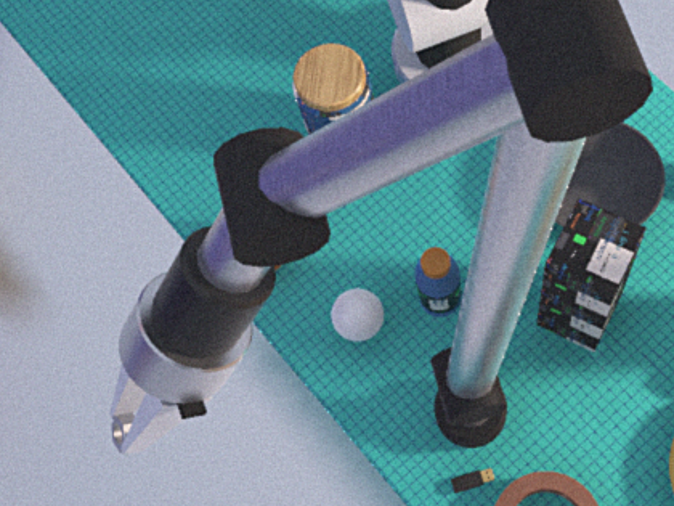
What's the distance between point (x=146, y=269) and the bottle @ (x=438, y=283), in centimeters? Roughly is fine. Approximately 117 cm.
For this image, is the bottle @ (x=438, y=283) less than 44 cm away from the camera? no
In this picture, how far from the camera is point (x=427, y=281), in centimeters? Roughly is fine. About 105 cm from the camera.
